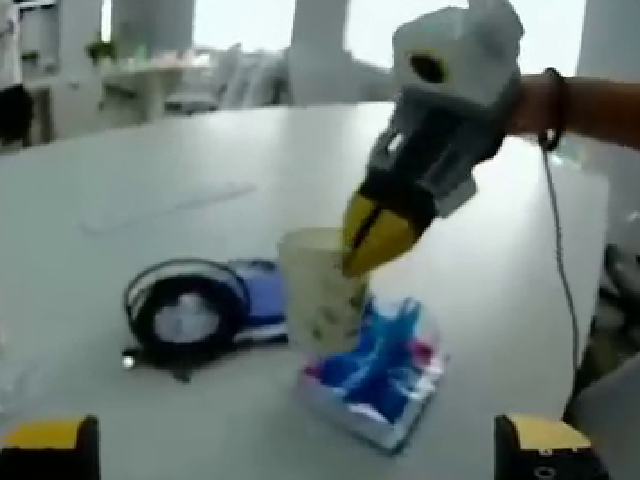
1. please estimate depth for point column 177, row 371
It's 291 millimeters away.
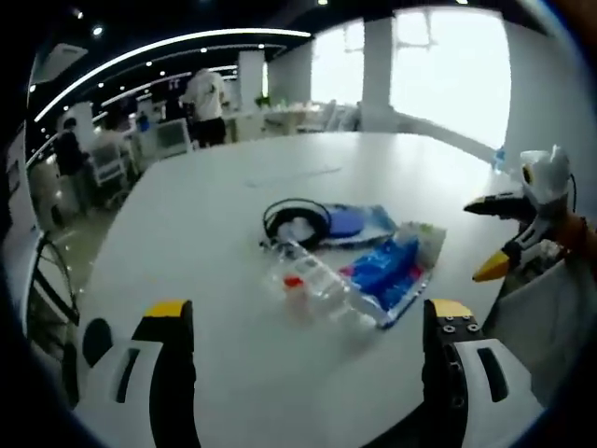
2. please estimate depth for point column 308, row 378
It's 157 millimeters away.
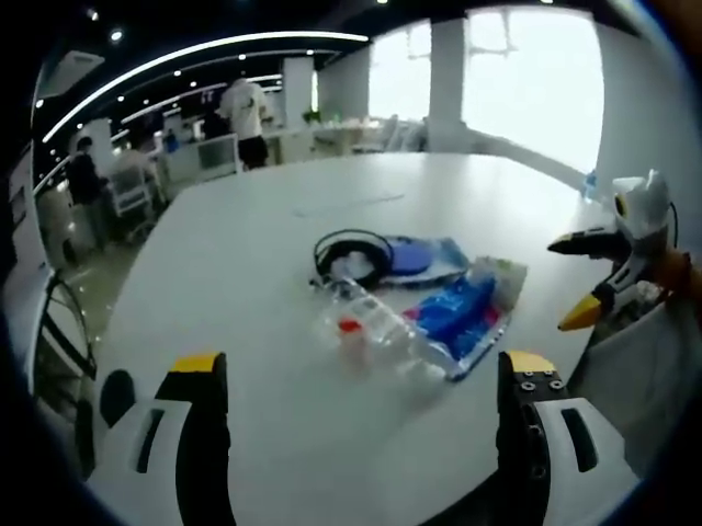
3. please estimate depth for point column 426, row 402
It's 189 millimeters away.
